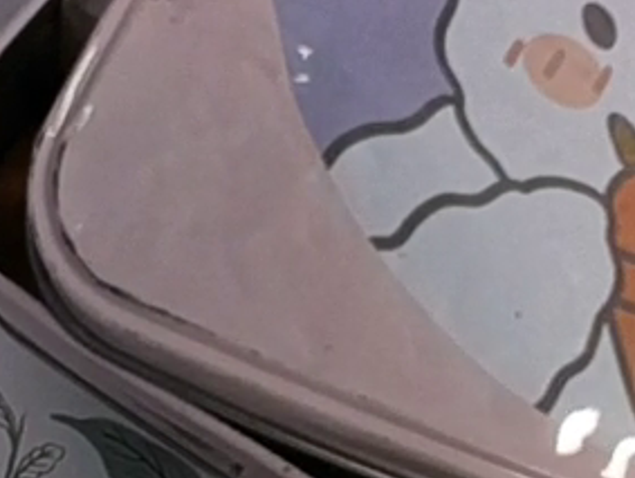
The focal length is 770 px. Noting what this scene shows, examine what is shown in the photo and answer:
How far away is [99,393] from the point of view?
147mm

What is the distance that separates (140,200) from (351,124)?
0.031 metres

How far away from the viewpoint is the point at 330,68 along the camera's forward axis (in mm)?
107

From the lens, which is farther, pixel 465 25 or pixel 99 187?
pixel 465 25

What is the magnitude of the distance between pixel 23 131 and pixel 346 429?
0.240 ft

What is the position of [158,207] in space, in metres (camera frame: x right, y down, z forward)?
(-0.020, -0.004, 0.093)

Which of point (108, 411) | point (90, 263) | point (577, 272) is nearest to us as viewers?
point (90, 263)

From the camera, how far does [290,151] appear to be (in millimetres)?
101

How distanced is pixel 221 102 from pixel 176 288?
2.6 centimetres

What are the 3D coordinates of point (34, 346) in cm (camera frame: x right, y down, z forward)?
(-5.7, 2.1, 14.6)

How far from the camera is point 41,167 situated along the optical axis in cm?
9.0

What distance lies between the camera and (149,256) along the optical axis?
91mm

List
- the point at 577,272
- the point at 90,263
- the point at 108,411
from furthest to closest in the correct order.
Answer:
the point at 108,411, the point at 577,272, the point at 90,263

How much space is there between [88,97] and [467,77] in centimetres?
5.6

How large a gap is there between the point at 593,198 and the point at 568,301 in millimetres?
18

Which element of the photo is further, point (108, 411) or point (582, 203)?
point (108, 411)

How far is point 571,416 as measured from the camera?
10.2 cm

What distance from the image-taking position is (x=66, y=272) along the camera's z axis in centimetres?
8.7

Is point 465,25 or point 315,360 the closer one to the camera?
point 315,360

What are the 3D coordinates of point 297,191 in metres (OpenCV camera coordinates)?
(-0.003, -0.006, 0.100)

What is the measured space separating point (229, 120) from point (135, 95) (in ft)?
0.042

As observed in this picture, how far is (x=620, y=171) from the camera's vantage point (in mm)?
119

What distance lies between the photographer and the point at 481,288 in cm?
10.4
